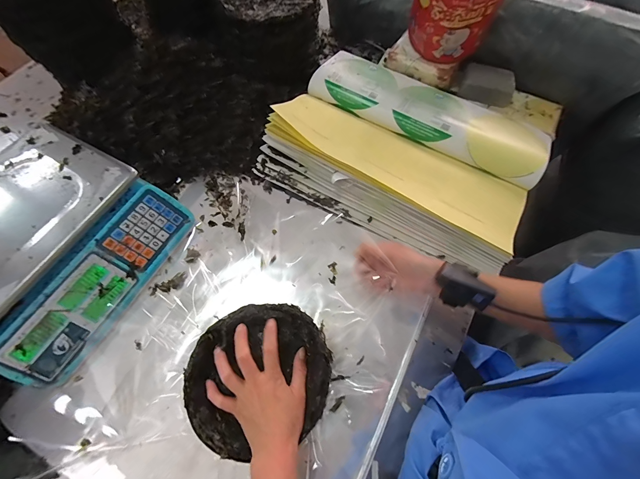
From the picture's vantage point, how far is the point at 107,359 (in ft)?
1.432

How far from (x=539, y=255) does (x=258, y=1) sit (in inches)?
31.31

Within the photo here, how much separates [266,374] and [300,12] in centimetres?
60.5

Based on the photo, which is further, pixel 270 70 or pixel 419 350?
pixel 270 70

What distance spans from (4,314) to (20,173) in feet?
0.734

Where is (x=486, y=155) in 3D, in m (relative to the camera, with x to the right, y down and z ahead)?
(0.324, -0.164, 0.568)

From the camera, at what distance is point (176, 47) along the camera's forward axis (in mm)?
588

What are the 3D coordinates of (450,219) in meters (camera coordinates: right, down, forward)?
(0.224, -0.034, 0.502)

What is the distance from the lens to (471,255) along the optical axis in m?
0.507

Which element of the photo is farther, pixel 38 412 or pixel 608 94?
pixel 608 94

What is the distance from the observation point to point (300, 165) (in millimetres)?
551

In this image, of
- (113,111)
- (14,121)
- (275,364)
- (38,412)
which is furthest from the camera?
(14,121)

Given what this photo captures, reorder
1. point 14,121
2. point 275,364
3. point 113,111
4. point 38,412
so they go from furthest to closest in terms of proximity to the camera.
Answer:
point 14,121 → point 113,111 → point 38,412 → point 275,364

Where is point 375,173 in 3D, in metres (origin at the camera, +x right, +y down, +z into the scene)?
(0.100, -0.119, 0.521)

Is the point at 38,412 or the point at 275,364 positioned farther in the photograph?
the point at 38,412

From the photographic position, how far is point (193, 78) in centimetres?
61.1

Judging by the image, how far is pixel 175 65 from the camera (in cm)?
59.2

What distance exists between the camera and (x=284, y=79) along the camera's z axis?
24.16 inches

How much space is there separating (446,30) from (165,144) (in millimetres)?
573

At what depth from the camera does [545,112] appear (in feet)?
2.085

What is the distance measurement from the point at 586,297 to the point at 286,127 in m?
0.478

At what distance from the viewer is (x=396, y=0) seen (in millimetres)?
676

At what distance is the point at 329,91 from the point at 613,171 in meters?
0.627
